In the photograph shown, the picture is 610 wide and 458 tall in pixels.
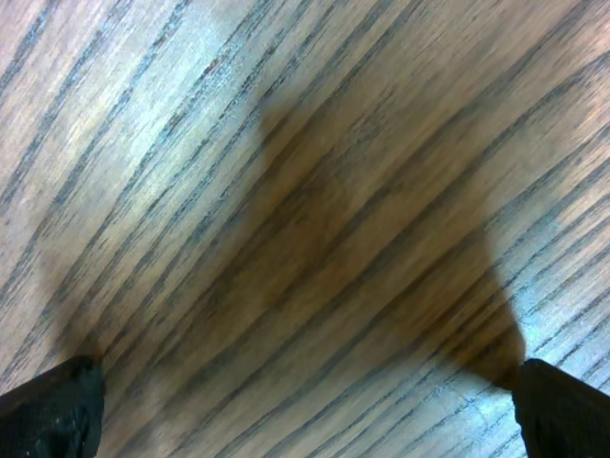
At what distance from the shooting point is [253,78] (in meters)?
0.08

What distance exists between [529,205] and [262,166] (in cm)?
5.6

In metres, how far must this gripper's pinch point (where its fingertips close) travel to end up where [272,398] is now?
0.01

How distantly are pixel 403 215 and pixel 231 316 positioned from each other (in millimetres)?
44

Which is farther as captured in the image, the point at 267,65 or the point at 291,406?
the point at 291,406

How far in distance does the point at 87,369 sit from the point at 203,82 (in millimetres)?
65

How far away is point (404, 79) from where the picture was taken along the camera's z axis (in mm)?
78

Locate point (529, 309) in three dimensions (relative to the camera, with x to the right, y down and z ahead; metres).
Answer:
(0.050, 0.018, 0.091)

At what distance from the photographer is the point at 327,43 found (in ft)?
0.25

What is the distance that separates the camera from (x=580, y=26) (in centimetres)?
7.5

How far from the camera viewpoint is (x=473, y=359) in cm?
9.4

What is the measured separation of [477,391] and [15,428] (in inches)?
3.67

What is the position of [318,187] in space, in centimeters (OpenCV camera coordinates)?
(0.3, -0.8, 8.4)

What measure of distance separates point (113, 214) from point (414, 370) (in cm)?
7.5

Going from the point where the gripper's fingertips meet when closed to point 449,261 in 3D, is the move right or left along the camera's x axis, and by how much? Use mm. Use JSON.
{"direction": "right", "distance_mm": 28}

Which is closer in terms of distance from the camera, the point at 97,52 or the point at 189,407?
the point at 97,52

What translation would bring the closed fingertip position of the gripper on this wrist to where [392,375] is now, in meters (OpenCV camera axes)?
(0.018, 0.000, 0.001)

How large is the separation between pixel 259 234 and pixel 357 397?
0.151ft

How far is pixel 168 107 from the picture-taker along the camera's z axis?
0.264 feet

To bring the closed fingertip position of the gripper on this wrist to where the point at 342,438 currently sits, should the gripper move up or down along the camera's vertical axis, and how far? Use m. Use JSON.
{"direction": "down", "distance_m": 0.018}

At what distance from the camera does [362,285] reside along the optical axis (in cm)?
9.0

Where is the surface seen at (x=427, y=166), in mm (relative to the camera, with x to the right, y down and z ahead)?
(25, -13, 82)

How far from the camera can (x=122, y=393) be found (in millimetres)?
99

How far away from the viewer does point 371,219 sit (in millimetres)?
86
